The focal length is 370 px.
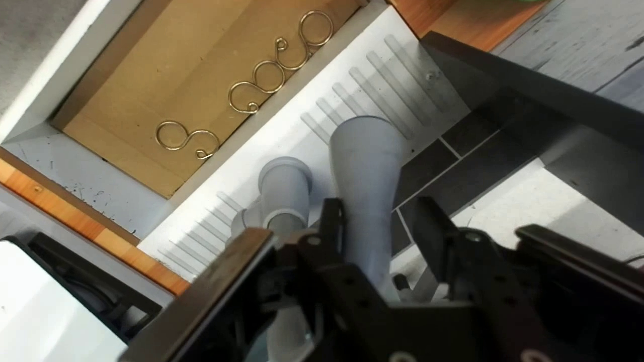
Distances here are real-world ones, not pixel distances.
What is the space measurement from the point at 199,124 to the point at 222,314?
0.363 m

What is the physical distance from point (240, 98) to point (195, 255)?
17.7cm

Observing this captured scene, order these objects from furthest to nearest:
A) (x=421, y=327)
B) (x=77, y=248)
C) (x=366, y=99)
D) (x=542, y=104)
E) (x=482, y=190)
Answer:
(x=77, y=248)
(x=366, y=99)
(x=482, y=190)
(x=542, y=104)
(x=421, y=327)

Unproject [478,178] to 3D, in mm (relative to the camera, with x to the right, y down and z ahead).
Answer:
(114, -2, 269)

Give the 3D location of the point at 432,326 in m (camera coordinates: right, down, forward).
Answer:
(0.026, 0.035, 0.088)

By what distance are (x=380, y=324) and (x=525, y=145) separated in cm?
21.9

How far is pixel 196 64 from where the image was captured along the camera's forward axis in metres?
0.385

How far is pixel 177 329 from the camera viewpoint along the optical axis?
83 mm

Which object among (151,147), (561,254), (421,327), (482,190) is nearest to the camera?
(421,327)

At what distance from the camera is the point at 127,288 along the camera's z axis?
0.379 metres

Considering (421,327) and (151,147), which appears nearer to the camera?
(421,327)

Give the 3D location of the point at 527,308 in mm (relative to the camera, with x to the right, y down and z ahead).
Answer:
(47, 29, 84)

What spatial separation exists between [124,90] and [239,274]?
1.195 feet

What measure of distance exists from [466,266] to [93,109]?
420 mm

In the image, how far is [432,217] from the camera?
0.459ft

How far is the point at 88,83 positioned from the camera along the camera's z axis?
38.3 centimetres

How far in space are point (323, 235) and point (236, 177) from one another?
23.7 centimetres

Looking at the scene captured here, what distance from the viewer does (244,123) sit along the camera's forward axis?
1.386 feet

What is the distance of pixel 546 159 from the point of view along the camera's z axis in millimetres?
229

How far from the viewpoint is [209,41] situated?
375mm

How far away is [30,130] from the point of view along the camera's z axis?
0.371 m

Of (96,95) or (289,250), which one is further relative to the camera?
(96,95)

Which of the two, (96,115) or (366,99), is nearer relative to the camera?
(366,99)
